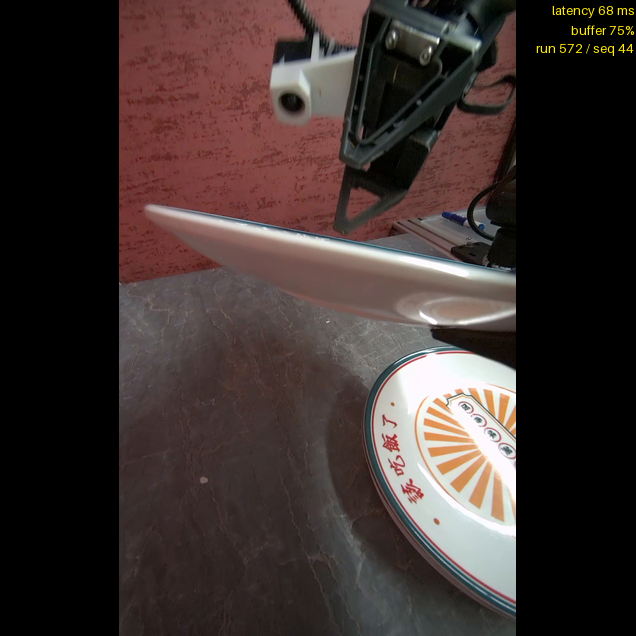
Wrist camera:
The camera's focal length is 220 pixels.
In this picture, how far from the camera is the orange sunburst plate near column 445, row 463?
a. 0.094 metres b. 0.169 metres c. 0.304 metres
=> b
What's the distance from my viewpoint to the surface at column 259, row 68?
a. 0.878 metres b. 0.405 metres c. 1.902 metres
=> b
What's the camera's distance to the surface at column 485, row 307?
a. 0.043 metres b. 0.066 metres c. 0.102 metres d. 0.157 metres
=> b
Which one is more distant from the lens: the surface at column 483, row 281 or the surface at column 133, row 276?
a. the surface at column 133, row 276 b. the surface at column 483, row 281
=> a
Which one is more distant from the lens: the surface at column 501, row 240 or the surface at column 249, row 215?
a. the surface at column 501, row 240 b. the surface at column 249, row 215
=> b
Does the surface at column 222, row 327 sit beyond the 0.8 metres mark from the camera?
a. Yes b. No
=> b
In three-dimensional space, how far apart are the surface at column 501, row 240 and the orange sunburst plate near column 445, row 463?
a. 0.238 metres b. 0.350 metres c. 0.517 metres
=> b
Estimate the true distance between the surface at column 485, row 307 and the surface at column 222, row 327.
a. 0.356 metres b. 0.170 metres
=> a
